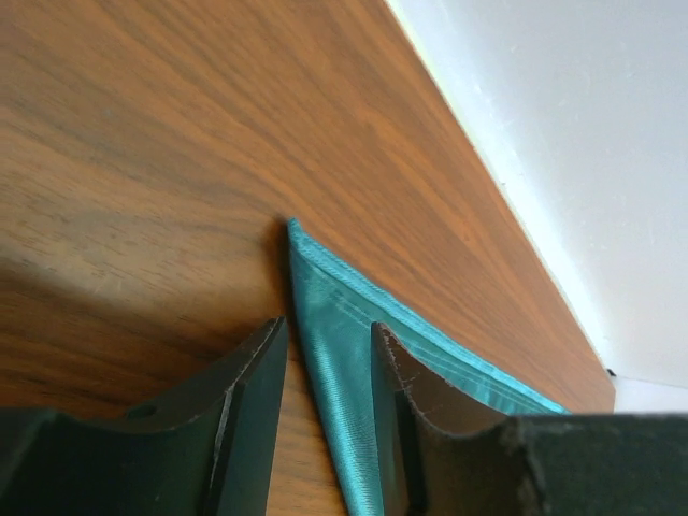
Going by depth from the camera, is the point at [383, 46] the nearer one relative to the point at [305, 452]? no
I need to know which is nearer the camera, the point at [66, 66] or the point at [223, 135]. point at [66, 66]
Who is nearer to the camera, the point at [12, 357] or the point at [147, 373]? point at [12, 357]
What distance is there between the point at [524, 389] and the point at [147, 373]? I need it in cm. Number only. 34
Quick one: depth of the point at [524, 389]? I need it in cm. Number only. 37
